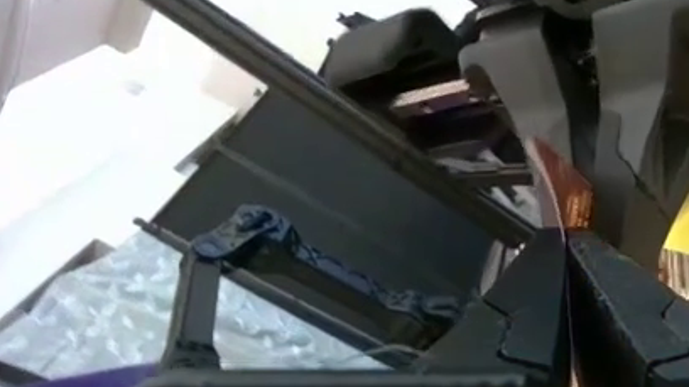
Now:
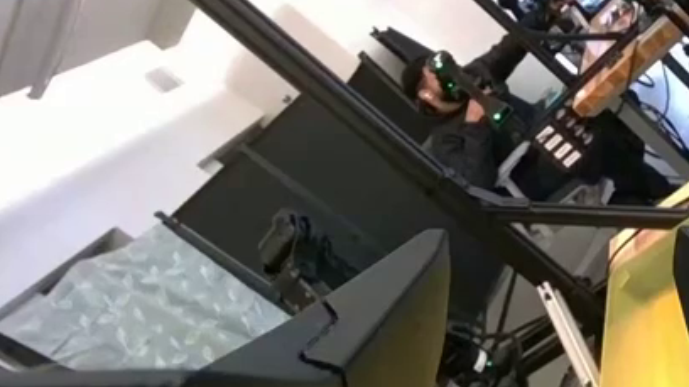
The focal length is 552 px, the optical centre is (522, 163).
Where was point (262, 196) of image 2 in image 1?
[242, 193]
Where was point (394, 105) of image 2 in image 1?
hidden
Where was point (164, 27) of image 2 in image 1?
[122, 31]
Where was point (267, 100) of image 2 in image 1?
[238, 97]
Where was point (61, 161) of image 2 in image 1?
[30, 177]
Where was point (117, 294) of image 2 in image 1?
[102, 305]
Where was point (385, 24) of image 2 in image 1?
[353, 10]
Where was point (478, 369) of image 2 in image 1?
hidden
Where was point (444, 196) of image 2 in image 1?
[411, 167]
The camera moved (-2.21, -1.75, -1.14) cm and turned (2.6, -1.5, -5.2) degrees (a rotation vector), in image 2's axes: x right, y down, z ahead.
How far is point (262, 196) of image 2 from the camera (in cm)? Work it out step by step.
Match in image 1: (242, 193)
Lens distortion: small
Without the rotation = (242, 193) rotated by (-2.6, 1.5, 5.2) degrees = (257, 193)
Disparity in x = 257 - 262 = -5 px, too small to triangulate
Depth by eye: about 297.0 cm
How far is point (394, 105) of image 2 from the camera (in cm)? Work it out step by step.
Match in image 1: hidden, so can't triangulate
Depth by eye: about 349.5 cm
